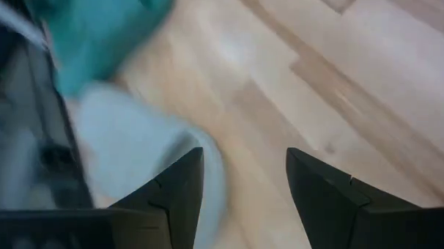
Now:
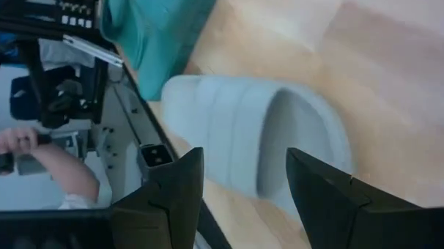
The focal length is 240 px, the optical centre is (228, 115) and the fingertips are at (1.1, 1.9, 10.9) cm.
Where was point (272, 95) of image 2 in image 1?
[176, 136]
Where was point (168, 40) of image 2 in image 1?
[102, 48]
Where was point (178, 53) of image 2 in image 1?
[108, 64]
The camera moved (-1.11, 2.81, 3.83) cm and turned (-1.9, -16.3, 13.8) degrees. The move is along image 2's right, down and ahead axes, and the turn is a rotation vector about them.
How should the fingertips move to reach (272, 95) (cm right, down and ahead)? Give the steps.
In image 1: (176, 136)
Lens distortion: small
With the camera's turn undone = (176, 136) rotated by (1.9, 16.3, -13.8) degrees = (250, 131)
Shift in y = 131 - 95 = 36 px
Pixels from centre = 131 - 115 = 16 px
Depth = (focal length * move down - pixels from centre * move ahead) / shift = (240 * 2.81 - 16 * 3.83) / 36 = (674.4 - 61.28) / 36 = 613.12 / 36 = 17.0 cm
Right of the camera = (x - centre x) * depth / focal length = (272 - 228) * 17.0 / 240 = 3.1 cm
Down from the camera = (y - centre y) * depth / focal length = (95 - 115) * 17.0 / 240 = -1.4 cm
Offset = (right, down, depth) - fingertips = (3.1, -1.4, 17.0) - (1.1, 1.9, 10.9) = (2.0, -3.3, 6.1) cm
Would closing now pinch that exact spot? no
